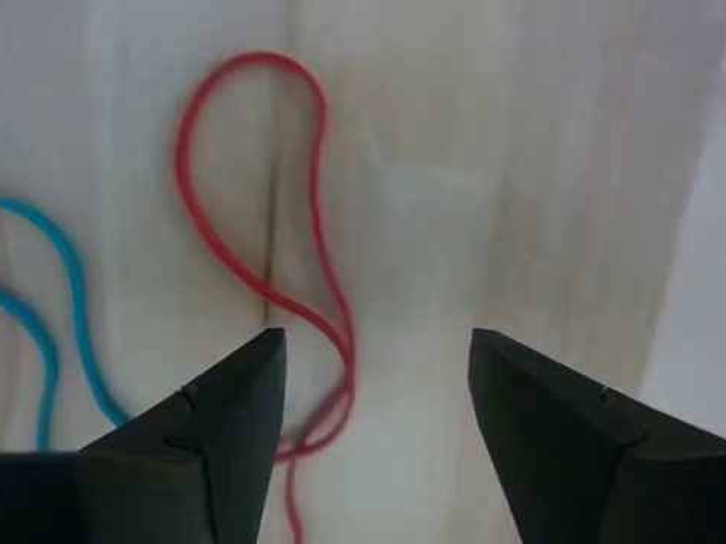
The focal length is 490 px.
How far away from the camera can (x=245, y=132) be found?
10.9cm

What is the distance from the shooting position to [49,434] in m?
0.13

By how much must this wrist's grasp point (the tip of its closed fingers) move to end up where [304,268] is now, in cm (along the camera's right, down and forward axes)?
(-2.0, -1.9, 0.8)

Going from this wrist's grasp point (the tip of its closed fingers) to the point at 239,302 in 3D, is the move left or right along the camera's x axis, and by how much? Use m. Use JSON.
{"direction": "left", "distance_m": 0.036}

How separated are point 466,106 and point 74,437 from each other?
13.0 cm

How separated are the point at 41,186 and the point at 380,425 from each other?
0.10 metres

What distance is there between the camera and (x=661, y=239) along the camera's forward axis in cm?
11.9

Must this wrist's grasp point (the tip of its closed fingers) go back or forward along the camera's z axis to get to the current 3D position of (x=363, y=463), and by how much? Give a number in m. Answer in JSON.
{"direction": "forward", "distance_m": 0.023}

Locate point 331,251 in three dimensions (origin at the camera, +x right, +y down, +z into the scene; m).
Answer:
(-0.007, -0.005, 0.117)

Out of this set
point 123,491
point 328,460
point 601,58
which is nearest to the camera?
point 123,491

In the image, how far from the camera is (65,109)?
0.11 meters

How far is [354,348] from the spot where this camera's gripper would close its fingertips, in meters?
0.02

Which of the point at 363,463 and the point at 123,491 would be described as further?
the point at 363,463

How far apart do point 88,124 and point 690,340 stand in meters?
0.15

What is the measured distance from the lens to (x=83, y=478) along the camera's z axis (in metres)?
0.03

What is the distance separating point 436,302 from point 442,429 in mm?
36

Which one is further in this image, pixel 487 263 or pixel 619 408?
pixel 487 263

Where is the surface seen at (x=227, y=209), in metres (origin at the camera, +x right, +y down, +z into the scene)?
(-0.032, -0.015, 0.113)

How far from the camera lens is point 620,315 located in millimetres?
123

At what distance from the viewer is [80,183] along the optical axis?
0.361 feet

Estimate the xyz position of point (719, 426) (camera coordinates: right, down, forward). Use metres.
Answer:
(0.094, 0.041, 0.133)

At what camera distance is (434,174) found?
0.11m

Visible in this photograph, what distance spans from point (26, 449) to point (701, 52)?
191mm

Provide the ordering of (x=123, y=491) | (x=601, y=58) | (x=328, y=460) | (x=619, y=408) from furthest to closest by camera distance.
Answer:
(x=328, y=460), (x=601, y=58), (x=619, y=408), (x=123, y=491)

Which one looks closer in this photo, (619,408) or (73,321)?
(619,408)

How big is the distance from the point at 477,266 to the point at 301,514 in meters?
0.08

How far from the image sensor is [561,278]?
0.395ft
